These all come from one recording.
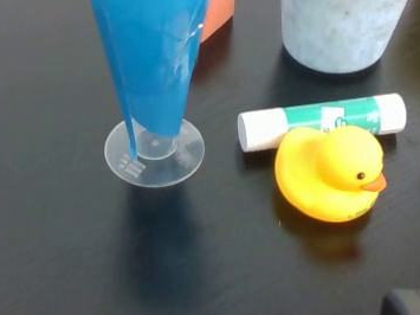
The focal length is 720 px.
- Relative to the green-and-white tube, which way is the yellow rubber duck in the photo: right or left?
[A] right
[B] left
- [A] right
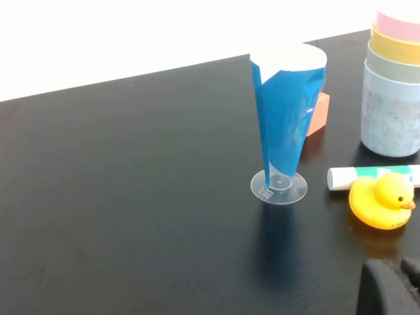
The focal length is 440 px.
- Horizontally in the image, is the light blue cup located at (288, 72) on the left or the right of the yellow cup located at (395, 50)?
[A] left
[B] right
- [A] left
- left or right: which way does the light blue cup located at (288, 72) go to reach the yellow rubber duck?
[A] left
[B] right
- [B] right
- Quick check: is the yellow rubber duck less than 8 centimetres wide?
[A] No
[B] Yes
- [B] Yes
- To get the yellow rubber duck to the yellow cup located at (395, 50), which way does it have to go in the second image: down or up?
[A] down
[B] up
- [B] up
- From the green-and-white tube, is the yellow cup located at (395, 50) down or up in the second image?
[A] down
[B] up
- [B] up
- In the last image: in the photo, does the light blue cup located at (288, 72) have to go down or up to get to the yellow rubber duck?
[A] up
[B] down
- [B] down
